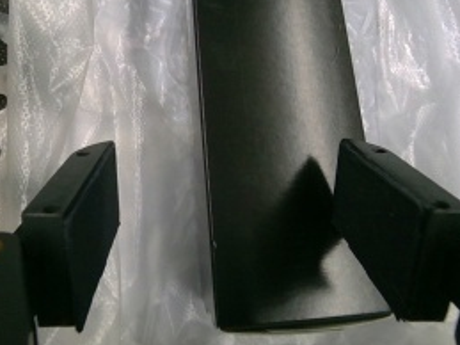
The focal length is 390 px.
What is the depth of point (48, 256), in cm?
6.7
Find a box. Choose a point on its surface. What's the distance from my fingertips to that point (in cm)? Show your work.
Where the fingertips would meet: at (225, 162), depth ≈ 11.2 cm
Box: at (272, 105), depth ≈ 11.2 cm
Forward = object depth - fingertip depth = 11.2 - 11.2 = 0.0 cm
Right of the fingertips ≈ 1.4 cm
Down from the fingertips ≈ -1.6 cm
Distance = sqrt(forward^2 + right^2 + down^2) = sqrt(0.0^2 + 1.4^2 + (-1.6)^2) = 2.1 cm
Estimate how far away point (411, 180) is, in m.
0.072
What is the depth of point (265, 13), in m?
0.118
